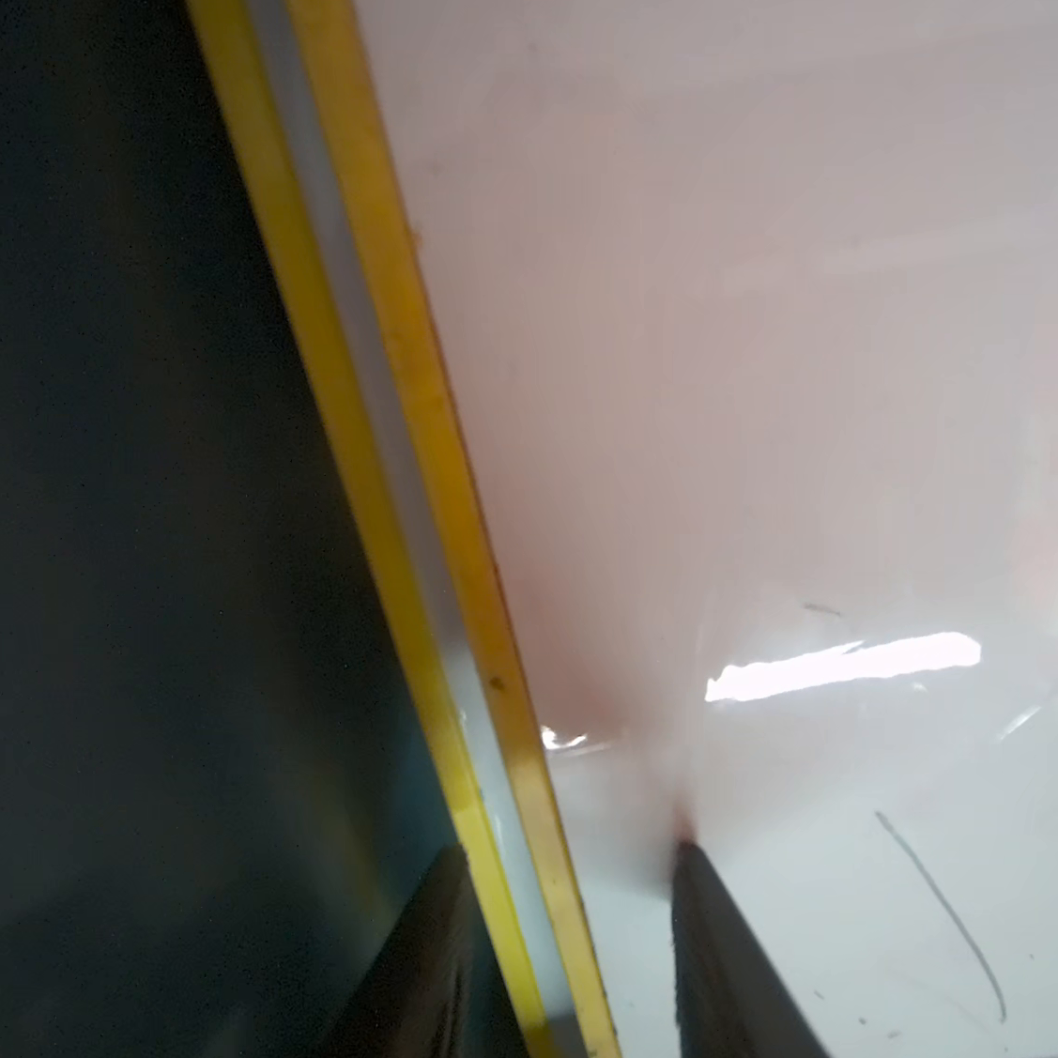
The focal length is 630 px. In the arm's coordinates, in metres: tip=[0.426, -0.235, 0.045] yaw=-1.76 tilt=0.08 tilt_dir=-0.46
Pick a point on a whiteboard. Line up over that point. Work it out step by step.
Whiteboard: pixel (956, 294)
Spot straight below the gripper: (575, 853)
Gap right in the picture ≈ 0.039 m
Gap up in the picture ≈ 0.078 m
Picture right, in the arm's axes = (cos(yaw), sin(yaw)) = (cos(-1.76), sin(-1.76)) = (-0.188, -0.982)
Picture up, in the arm's axes = (-sin(yaw), cos(yaw)) = (0.982, -0.188)
Move = gap right * picture right + gap up * picture up = 0.039 * (-0.188, -0.982) + 0.078 * (0.982, -0.188) = (0.069, -0.053) m
Goal = tip + move = (0.426, -0.235) + (0.069, -0.053) = (0.495, -0.288) m
Distance to move = sqrt(0.069^2 + (-0.053)^2) = 0.087 m
Already lined up (within 0.02 m)? 0.087 >= 0.02, so no
